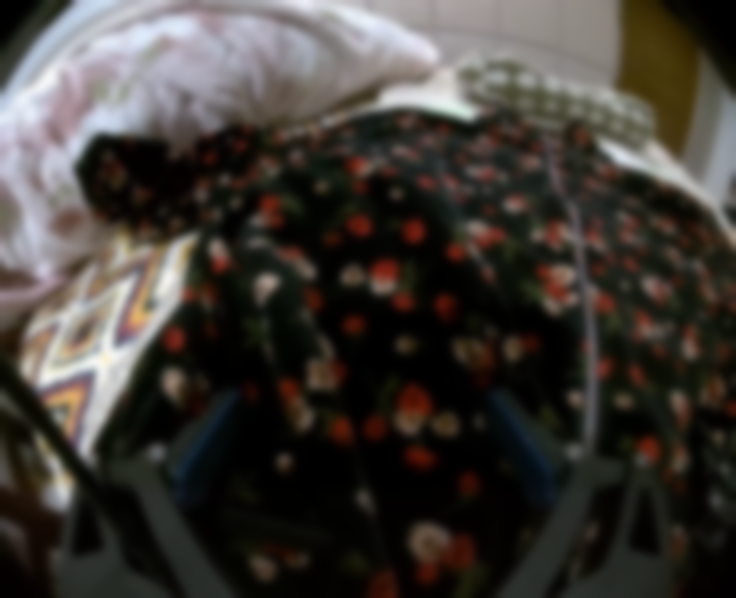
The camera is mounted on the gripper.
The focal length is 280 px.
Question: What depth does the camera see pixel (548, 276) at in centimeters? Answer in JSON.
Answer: {"result_cm": 12.8}

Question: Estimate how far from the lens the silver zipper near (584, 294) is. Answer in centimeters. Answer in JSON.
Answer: {"result_cm": 12.2}

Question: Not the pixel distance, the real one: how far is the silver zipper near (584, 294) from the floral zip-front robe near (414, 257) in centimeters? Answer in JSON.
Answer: {"result_cm": 10.0}

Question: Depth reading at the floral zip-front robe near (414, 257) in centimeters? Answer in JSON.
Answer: {"result_cm": 13.5}

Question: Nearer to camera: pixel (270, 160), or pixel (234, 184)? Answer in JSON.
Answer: {"result": "pixel (234, 184)"}

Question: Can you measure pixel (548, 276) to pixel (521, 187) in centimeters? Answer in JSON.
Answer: {"result_cm": 10.1}

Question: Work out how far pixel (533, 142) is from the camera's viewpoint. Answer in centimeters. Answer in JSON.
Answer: {"result_cm": 22.5}

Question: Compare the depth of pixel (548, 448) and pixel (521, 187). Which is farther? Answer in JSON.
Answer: {"result": "pixel (521, 187)"}

